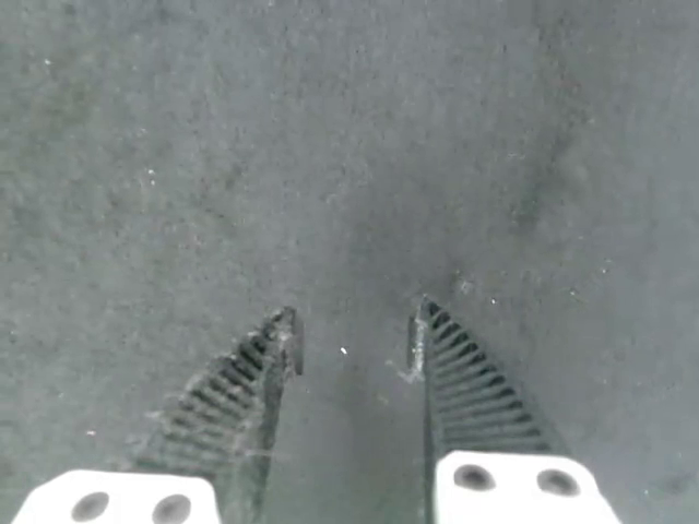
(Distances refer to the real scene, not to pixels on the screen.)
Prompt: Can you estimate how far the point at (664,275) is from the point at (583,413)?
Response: Around 6 centimeters.

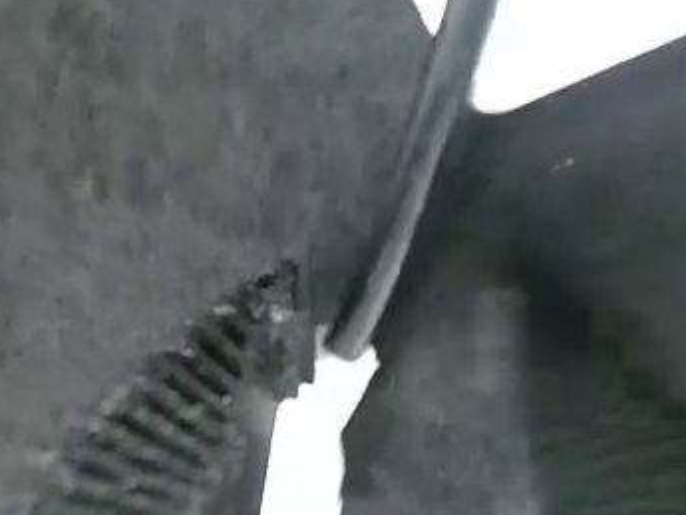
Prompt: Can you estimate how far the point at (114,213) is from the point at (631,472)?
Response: Around 8 centimeters.

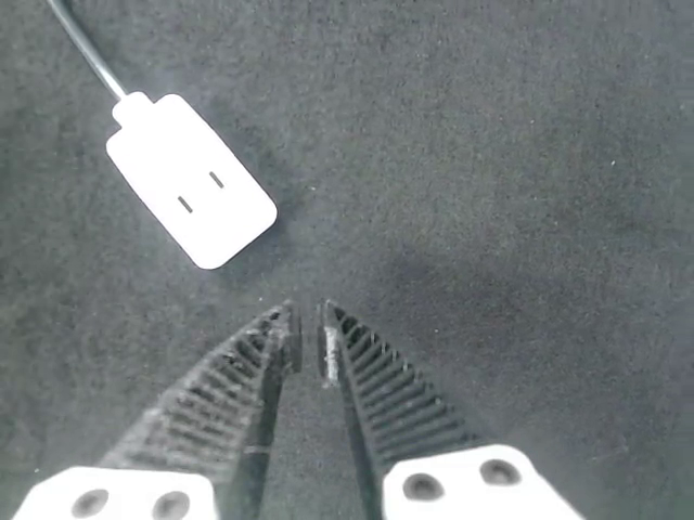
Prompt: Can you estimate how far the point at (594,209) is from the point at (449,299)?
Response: Around 7 centimeters.

